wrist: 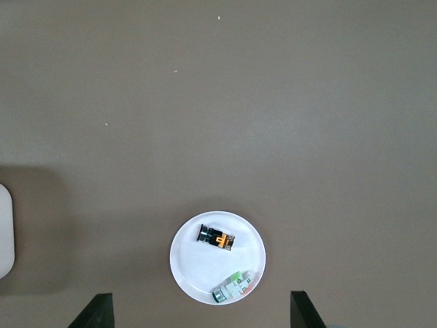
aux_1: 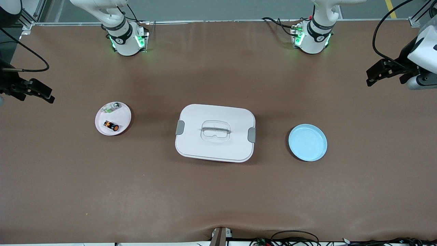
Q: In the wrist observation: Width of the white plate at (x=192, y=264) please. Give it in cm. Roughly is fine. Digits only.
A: 19
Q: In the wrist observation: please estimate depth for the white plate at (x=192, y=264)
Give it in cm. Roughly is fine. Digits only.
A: 59
